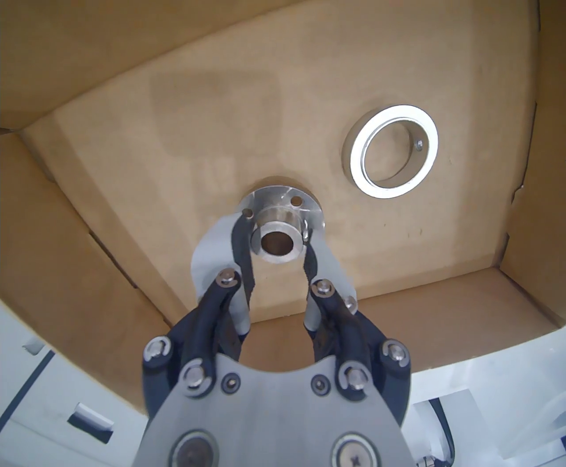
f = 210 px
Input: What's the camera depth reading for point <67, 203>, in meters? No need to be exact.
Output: 0.13
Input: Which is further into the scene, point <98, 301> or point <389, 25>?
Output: point <98, 301>
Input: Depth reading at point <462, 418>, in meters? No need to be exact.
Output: 0.35
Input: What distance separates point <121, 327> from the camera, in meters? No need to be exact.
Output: 0.15
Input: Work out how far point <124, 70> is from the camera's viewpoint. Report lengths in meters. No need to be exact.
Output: 0.10
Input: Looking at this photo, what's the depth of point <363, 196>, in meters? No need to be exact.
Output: 0.14
